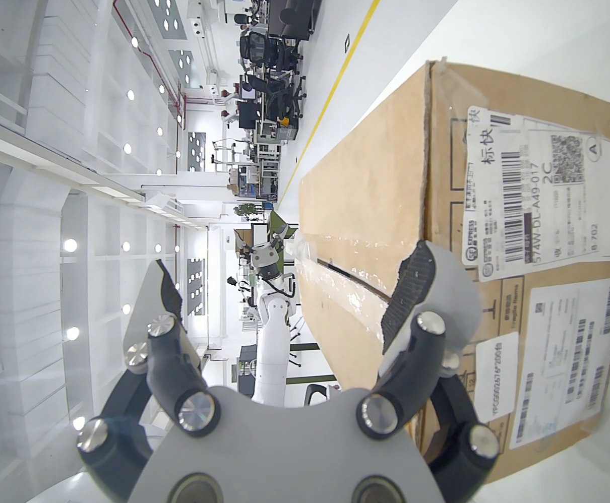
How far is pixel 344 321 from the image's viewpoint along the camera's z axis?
0.216 m

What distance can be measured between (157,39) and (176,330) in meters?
7.483

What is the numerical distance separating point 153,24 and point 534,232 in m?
7.465

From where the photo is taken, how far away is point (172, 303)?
10.0 centimetres

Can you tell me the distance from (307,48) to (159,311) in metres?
4.302

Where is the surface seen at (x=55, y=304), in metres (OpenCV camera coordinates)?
(-4.058, 0.873, 3.566)

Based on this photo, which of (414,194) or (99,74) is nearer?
(414,194)

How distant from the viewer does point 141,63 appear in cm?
465.4

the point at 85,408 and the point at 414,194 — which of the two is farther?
the point at 85,408

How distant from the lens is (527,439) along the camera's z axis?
0.411 feet

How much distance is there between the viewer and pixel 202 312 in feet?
21.149

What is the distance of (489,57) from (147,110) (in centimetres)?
695.9

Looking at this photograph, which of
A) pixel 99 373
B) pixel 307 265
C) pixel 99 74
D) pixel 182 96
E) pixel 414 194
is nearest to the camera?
pixel 414 194

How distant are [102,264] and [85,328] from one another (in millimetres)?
1184

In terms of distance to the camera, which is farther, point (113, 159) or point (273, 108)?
point (113, 159)

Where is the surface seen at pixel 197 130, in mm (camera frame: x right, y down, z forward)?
(-2786, -3107, 5923)

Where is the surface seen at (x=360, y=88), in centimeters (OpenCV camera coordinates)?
(42.9, -127.3, 180.5)

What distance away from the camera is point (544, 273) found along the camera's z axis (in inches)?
4.67

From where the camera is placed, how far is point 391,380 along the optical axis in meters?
0.065

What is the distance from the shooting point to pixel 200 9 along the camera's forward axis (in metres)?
4.115

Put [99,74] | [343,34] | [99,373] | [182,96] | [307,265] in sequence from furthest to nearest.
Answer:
[182,96], [99,373], [99,74], [343,34], [307,265]

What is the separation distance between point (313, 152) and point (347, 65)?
1146mm

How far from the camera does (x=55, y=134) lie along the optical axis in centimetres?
309.7
